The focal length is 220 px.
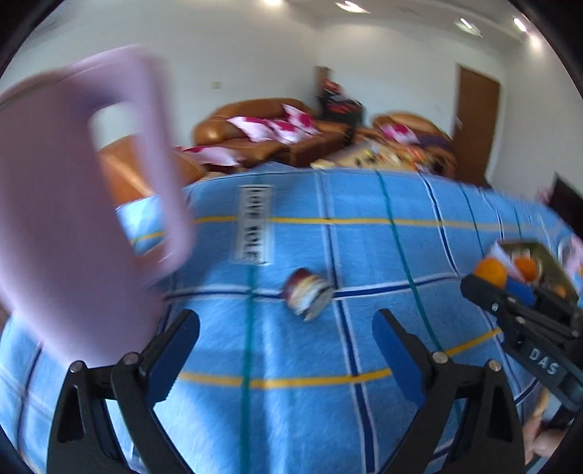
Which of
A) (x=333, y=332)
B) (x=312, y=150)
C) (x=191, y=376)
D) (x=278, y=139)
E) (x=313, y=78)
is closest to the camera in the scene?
(x=191, y=376)

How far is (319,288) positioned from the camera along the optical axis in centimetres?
16.2

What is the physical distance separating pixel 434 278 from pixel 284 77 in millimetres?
3551

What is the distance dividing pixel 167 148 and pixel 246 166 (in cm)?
161.9

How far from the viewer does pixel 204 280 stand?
191 mm

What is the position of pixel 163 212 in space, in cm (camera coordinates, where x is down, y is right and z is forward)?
(-2.3, -7.6, 12.3)

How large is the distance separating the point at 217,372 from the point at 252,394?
0.03m

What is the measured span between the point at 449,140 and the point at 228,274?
3917 mm

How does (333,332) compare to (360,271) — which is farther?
(360,271)

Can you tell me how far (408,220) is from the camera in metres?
0.23

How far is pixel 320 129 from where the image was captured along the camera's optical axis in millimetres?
2746

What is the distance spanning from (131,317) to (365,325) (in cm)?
18.4

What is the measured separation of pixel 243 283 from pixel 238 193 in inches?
4.13

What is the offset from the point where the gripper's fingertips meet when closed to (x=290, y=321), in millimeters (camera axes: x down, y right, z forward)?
(22, 4, 39)

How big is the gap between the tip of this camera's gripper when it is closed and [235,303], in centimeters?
6.4

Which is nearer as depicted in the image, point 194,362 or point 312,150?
point 194,362

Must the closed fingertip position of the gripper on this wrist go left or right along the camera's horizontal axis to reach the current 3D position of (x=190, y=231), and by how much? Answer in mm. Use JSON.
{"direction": "left", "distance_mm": 63}

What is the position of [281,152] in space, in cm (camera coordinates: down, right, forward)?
(-85.4, -3.3, 182.8)

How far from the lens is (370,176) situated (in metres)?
0.26

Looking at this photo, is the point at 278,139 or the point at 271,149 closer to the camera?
the point at 271,149

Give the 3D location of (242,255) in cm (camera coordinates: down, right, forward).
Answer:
(0.6, -4.0, 20.6)

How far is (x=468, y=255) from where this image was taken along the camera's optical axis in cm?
21.7

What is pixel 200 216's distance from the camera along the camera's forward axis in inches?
8.93

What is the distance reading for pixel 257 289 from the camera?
7.42 inches

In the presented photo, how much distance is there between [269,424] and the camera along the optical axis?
109 mm

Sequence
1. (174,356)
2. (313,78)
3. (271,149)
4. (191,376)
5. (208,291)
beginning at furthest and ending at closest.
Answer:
(313,78), (271,149), (208,291), (191,376), (174,356)

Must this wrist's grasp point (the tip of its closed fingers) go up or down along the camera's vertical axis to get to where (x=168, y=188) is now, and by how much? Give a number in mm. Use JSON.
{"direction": "up", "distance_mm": 70}
